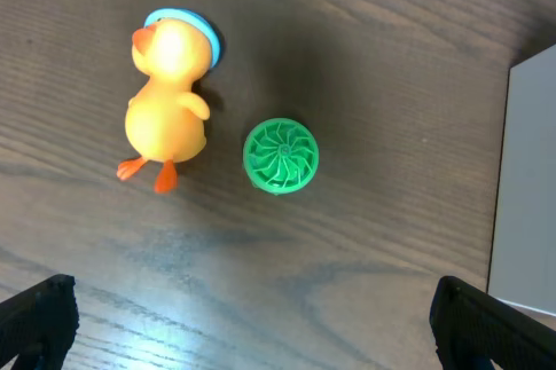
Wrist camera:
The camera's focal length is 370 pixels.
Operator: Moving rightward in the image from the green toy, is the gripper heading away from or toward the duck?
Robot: Away from.
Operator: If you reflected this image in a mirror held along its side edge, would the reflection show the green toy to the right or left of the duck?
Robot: Left.
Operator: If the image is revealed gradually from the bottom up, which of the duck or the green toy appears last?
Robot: The duck.
